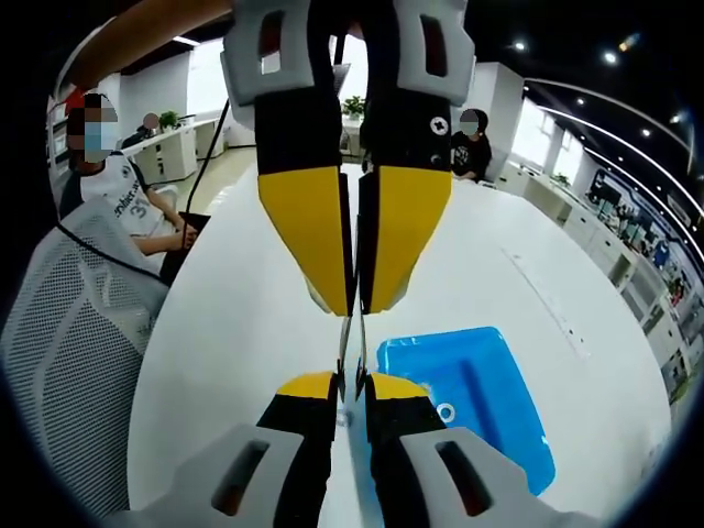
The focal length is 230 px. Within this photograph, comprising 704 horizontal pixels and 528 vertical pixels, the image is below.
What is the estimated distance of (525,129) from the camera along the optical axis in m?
3.085

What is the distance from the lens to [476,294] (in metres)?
0.300

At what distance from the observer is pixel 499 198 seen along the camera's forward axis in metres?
0.729

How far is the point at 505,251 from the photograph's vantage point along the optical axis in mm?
411

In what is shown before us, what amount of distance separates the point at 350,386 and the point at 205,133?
4354 mm

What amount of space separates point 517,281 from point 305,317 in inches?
14.05

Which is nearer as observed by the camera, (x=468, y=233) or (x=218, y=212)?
(x=218, y=212)

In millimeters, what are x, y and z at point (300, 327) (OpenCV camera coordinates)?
(-54, 59, 227)

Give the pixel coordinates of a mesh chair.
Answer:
(65, 351)

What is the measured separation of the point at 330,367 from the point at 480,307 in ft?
0.698

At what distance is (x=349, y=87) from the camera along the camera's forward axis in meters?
2.763

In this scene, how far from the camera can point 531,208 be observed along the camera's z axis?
0.761 meters

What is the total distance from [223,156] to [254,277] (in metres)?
4.290

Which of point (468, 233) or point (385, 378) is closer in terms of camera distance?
point (385, 378)

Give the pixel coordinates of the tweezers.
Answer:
(362,343)

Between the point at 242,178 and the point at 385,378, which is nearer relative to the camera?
the point at 385,378

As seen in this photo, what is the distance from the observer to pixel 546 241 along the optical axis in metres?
0.513

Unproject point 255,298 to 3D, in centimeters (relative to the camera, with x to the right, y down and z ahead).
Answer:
(-11.1, 3.4, 24.6)

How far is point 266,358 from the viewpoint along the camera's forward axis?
0.636ft
